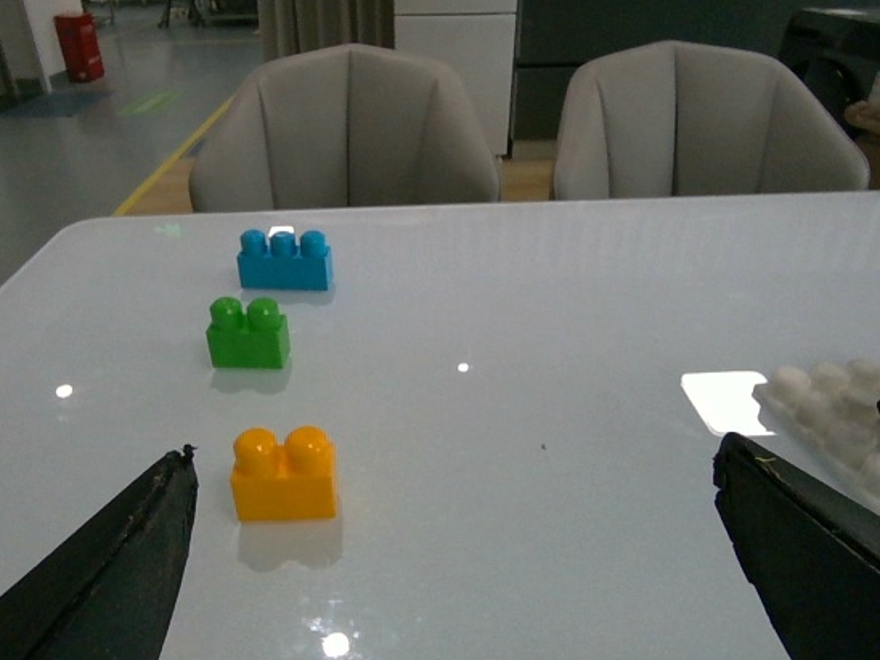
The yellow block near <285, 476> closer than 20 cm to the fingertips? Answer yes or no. No.
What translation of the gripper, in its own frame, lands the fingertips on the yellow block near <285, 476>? Left: 6.7 cm, down: 21.8 cm, forward: 21.2 cm.
